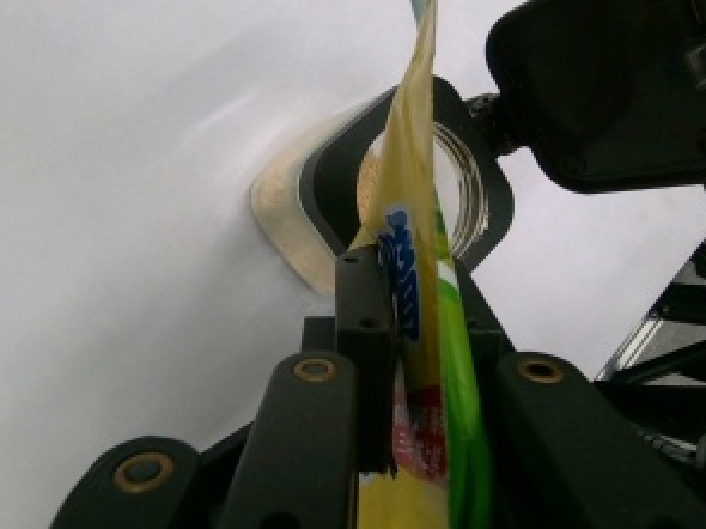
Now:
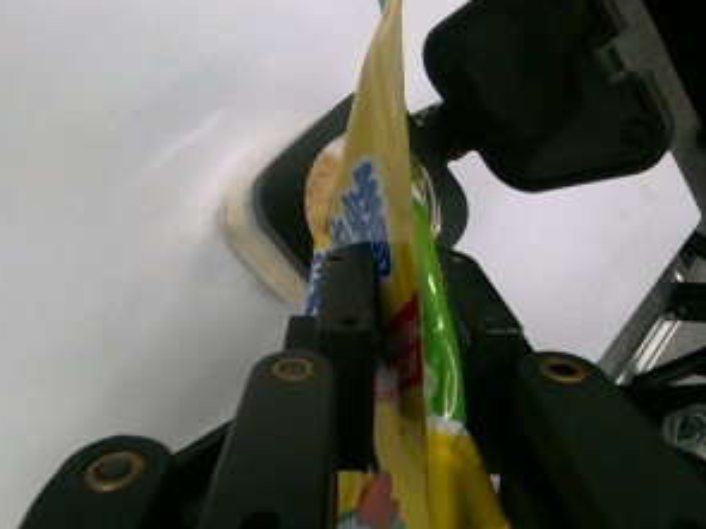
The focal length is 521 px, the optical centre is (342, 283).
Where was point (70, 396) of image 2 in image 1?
[90, 375]
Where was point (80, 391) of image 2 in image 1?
[100, 371]
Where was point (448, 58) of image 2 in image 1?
[513, 49]
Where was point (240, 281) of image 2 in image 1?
[267, 265]
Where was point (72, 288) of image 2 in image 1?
[97, 264]
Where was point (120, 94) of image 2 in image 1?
[155, 62]
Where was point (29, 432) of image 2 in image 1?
[47, 411]
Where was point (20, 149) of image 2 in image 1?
[48, 114]
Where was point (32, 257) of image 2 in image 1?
[56, 229]
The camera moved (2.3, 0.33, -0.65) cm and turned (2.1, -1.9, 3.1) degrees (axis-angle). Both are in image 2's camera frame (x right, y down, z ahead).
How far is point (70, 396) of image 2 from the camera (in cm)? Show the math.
Same point in image 1: (90, 375)
Lens distortion: small
With the camera's turn undone = (90, 375) rotated by (-2.1, 1.9, -3.1) degrees = (115, 406)
Disparity in x = 115 - 70 = 45 px
Pixels from centre = 115 - 342 = -227 px
Depth = (focal length * move right - pixels from centre * move ahead) / disparity = (521 * 2.3 - (-227) * (-0.65)) / 45 = (1198.3 - 147.55) / 45 = 1050.75 / 45 = 23.4 cm
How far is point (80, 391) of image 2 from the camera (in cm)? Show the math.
Same point in image 1: (100, 371)
Lens distortion: small
With the camera's turn undone = (100, 371) rotated by (-2.1, 1.9, -3.1) degrees = (125, 402)
Disparity in x = 125 - 80 = 45 px
Pixels from centre = 125 - 342 = -217 px
Depth = (focal length * move right - pixels from centre * move ahead) / disparity = (521 * 2.3 - (-217) * (-0.65)) / 45 = (1198.3 - 141.05) / 45 = 1057.25 / 45 = 23.5 cm
